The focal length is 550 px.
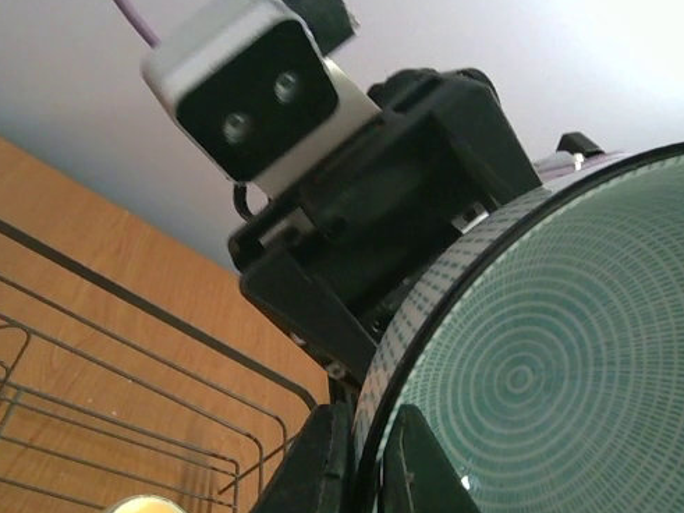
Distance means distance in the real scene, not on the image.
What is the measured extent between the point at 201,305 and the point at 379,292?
1.703 feet

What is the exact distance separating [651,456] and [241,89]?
0.466 ft

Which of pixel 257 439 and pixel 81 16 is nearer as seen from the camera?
pixel 257 439

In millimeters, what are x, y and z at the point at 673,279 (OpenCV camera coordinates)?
(73, 5, 117)

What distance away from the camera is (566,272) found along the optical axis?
0.388 feet

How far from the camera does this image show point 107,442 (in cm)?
46.2

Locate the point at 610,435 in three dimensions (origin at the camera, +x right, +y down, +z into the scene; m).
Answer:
(0.069, 0.046, 0.139)

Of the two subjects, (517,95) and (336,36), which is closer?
(336,36)

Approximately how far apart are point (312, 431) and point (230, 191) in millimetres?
719

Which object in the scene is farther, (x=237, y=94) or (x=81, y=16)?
(x=81, y=16)

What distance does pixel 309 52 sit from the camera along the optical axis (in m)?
0.151

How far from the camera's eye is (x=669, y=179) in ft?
0.309

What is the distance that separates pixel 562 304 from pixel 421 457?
6.9 centimetres

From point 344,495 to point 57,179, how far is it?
0.707m

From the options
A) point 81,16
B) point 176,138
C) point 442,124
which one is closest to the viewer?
point 442,124

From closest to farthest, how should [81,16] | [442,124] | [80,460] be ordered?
[442,124], [80,460], [81,16]

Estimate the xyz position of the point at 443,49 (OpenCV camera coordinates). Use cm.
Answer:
(13.3, -27.1, 70.0)

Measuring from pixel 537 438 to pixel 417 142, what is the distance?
0.316 feet

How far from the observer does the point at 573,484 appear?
137 millimetres

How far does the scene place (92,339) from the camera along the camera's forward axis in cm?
53.0

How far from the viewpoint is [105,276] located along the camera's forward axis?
0.602 metres

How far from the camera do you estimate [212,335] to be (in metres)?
0.657

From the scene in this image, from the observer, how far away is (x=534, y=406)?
139 mm
